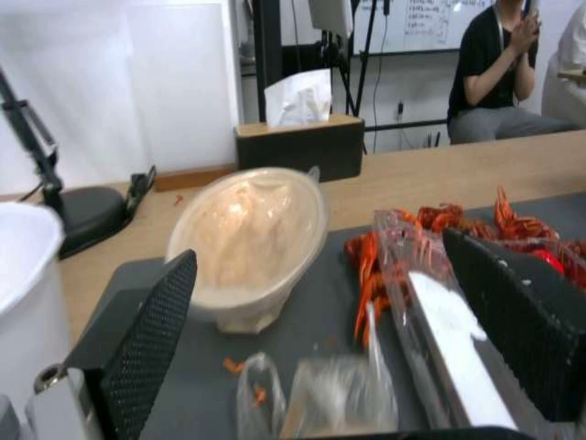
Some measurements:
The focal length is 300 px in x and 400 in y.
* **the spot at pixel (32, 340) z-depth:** 20.2 cm.
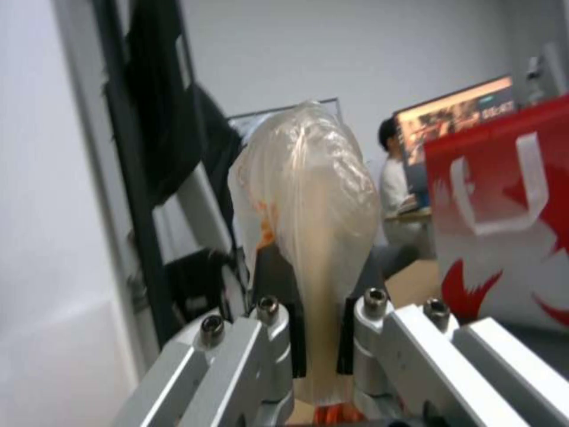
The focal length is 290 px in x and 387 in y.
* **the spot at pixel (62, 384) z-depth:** 49.9 cm.
